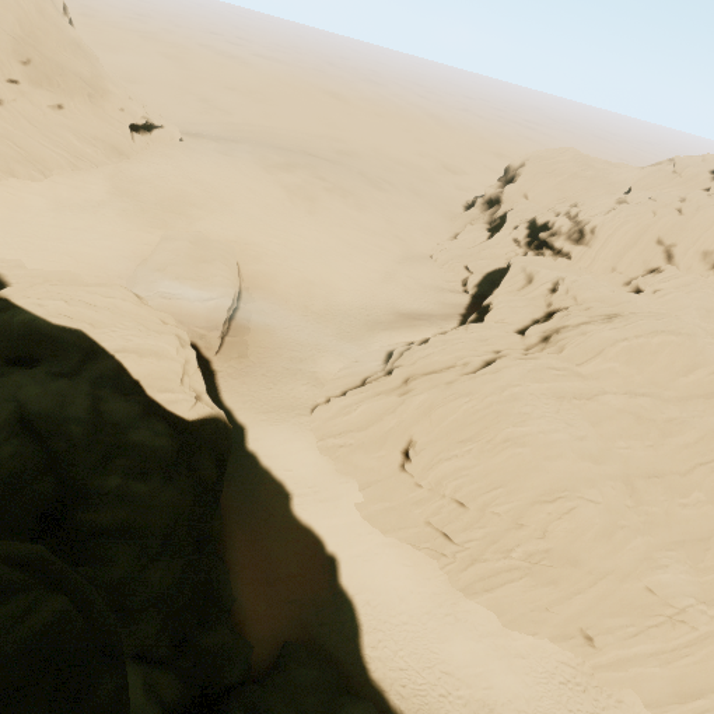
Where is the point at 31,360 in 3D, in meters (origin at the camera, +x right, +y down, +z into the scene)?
(-13.44, 0.12, 17.40)

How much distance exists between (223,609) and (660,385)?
29143 millimetres

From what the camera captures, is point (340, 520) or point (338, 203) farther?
point (338, 203)

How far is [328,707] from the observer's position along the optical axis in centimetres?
2025

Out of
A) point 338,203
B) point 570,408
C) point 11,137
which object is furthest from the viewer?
point 338,203

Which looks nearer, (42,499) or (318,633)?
(42,499)

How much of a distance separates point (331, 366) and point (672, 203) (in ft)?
116

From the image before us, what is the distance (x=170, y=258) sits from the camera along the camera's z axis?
33777mm

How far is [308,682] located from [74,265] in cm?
3362

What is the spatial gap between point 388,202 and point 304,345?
40.0m

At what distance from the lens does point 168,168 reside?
4591cm

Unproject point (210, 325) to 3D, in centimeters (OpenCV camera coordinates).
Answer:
(-1140, -251, 3366)

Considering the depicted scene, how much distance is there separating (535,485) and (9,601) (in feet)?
80.2

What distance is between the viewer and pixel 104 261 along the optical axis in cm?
3601

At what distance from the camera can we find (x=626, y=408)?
2893 cm

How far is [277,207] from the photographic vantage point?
4975 cm

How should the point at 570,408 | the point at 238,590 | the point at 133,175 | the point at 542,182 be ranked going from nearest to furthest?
the point at 238,590
the point at 570,408
the point at 133,175
the point at 542,182

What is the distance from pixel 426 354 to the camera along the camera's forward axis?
33671mm

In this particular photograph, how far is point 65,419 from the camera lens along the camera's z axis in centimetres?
1618

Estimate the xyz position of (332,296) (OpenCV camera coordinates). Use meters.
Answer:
(-2.68, -6.35, 45.48)

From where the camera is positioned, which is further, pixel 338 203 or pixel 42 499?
pixel 338 203

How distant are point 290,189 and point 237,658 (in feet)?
156

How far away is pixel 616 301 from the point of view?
3725 centimetres
